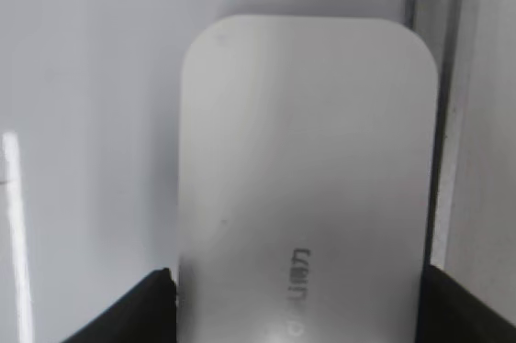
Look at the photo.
Relative to the jaws and in their own frame, the eraser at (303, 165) is 0.3 cm to the right, 3.7 cm up and 0.1 cm forward.
